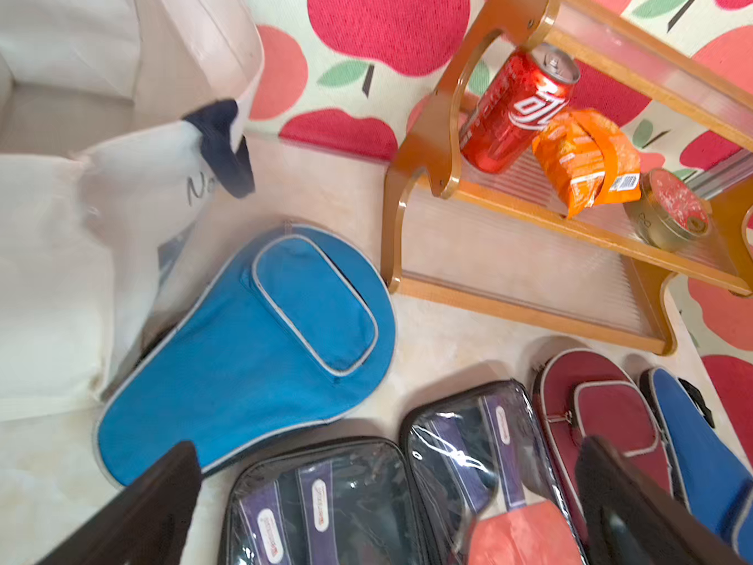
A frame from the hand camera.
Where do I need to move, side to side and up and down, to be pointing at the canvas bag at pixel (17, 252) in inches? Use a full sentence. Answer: Centering the claw on the canvas bag at pixel (17, 252) means moving it 6.4 inches left and 0.4 inches up.
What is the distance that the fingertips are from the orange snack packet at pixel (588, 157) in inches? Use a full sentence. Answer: The gap between the jaw tips and the orange snack packet at pixel (588, 157) is about 15.9 inches.
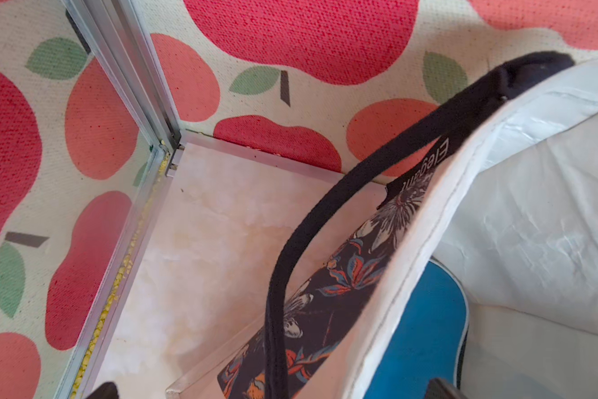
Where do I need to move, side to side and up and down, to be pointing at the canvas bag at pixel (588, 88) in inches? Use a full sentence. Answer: Centering the claw on the canvas bag at pixel (588, 88) means moving it 6.4 inches right and 3.0 inches up.
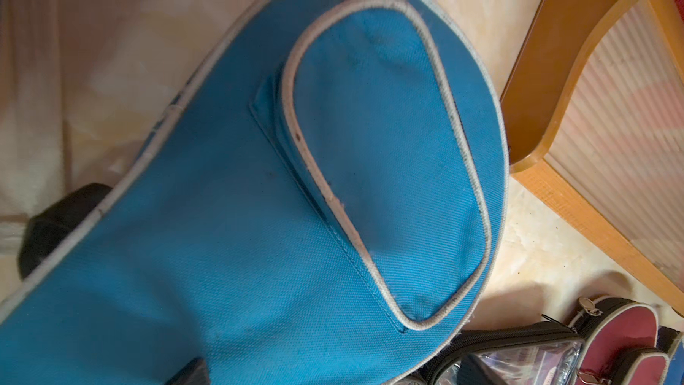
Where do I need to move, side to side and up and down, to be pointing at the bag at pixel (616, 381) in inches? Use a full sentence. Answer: Centering the claw on the bag at pixel (616, 381) means moving it 10.9 inches right and 5.9 inches down.
